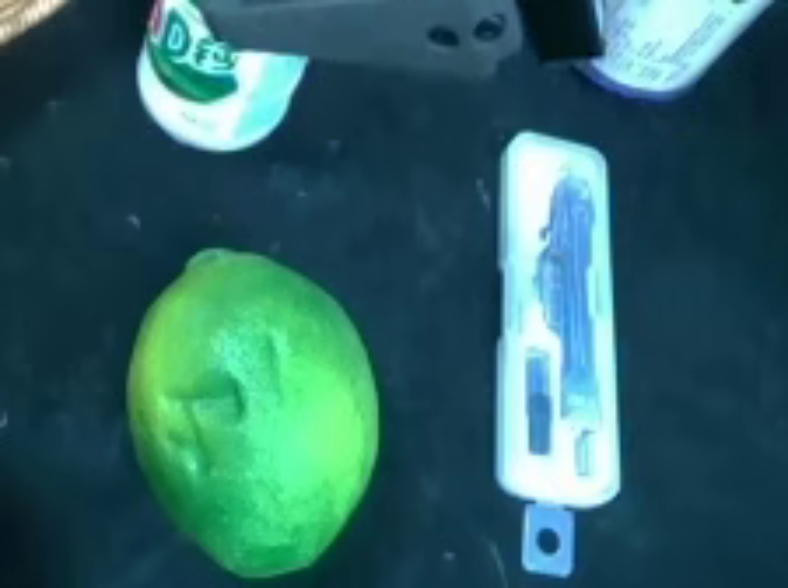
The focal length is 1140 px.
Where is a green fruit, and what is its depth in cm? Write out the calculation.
Location: (250, 362)
Endpoints: (144, 320), (356, 498)
Span in the image = √((356 - 144)² + (498 - 320)²) = 277 px
Physical span ≈ 7.0 cm
Distance from the camera = focal length × physical span / span in the image = 1140 × 7.0 / 277 = 28.8 cm
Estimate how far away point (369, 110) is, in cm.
40.3
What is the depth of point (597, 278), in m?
0.380
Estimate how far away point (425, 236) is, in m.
0.382
